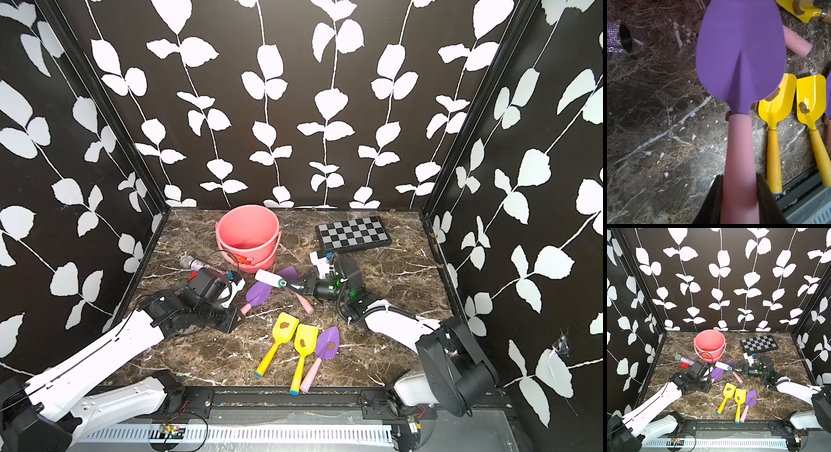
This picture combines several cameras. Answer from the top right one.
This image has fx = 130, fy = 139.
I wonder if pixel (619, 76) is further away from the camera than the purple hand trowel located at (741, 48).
yes

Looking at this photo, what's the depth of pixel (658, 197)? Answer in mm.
Depth: 222 mm.

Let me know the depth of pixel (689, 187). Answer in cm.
22.6 cm.

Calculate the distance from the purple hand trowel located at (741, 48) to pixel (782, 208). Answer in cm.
I get 29.9 cm.

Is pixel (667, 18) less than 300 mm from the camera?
yes

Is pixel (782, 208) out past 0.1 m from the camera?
yes

